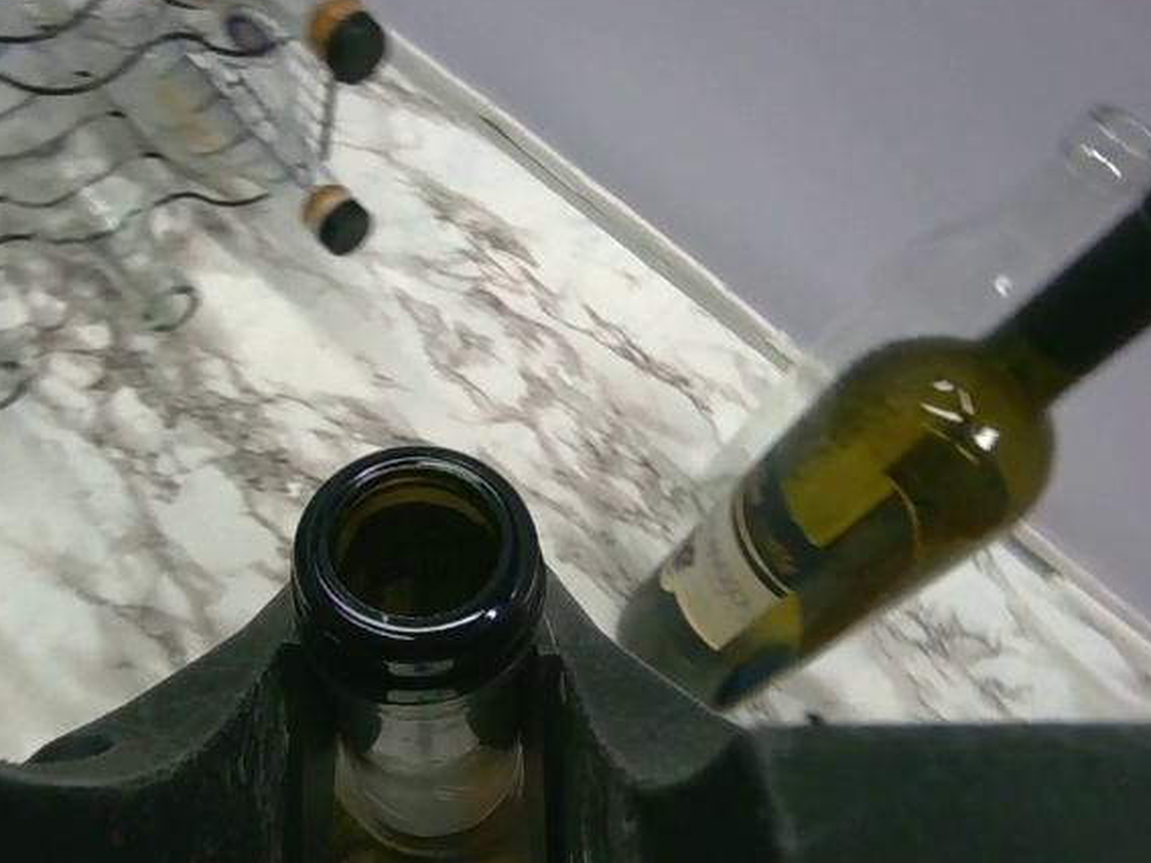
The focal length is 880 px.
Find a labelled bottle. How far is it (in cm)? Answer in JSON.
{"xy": [955, 279], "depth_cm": 34.8}
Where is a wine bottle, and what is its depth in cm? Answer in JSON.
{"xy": [902, 472], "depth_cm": 27.5}
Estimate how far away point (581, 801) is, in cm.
7.9
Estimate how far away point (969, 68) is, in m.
0.45
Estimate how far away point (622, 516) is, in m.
0.47
